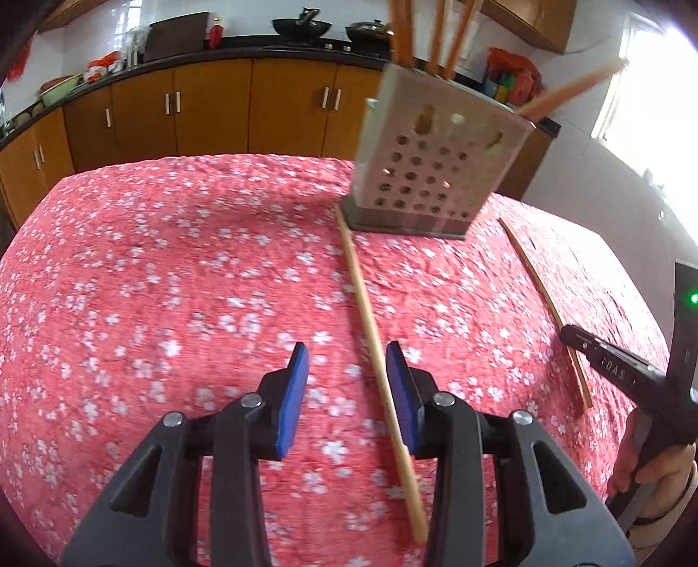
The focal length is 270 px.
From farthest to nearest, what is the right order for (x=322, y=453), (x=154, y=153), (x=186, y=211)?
(x=154, y=153) > (x=186, y=211) > (x=322, y=453)

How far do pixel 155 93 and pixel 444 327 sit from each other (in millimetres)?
1434

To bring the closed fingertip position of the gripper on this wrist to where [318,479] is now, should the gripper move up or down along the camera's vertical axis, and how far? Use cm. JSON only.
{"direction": "down", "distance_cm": 5.9}

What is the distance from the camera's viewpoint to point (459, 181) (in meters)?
0.202

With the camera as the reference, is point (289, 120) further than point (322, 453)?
Yes

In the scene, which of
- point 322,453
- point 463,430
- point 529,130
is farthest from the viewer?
point 529,130

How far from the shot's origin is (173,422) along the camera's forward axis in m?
0.060

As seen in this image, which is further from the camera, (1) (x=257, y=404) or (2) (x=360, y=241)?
(2) (x=360, y=241)

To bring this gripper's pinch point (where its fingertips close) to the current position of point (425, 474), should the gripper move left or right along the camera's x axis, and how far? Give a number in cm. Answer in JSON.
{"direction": "right", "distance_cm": 4.1}

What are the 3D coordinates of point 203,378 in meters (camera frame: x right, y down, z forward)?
(-0.078, 0.051, 0.124)

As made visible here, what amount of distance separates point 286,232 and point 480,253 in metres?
0.191

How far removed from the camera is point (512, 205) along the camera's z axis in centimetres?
37.7

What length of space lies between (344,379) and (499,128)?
0.698 ft

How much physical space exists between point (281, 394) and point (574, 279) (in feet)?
1.314

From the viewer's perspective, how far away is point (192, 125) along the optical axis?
37.30 inches

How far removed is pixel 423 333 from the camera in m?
0.173

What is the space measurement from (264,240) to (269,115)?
3.804 feet

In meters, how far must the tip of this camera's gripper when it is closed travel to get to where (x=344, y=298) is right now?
0.055

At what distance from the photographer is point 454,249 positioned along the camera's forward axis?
0.812 feet

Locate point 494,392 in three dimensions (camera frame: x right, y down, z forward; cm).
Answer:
(9.9, 7.3, 15.2)

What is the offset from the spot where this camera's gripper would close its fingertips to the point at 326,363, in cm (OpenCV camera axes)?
(-1.2, 1.0, 1.7)

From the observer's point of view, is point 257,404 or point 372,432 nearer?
point 257,404

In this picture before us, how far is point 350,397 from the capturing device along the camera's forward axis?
13.6cm

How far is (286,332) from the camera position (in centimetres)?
15.4

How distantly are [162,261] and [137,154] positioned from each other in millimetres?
1394

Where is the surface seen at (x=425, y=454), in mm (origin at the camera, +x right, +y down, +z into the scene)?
(23, 49, 64)

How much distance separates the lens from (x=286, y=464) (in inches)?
4.17
